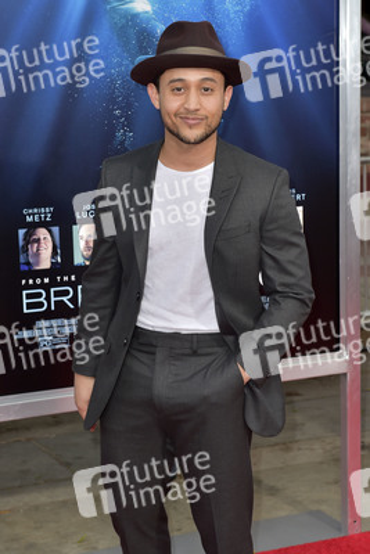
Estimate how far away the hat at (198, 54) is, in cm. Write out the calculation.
Endpoints: (131, 69), (251, 70)
Actual size ≈ 27.3 cm
Size in the image = √((251 − 131)² + (70 − 69)²) = 120 px
Focal length ≈ 1080 px
Depth = focal length × actual size / size in the image = 1080 × 27.3 / 120 = 245.7 cm
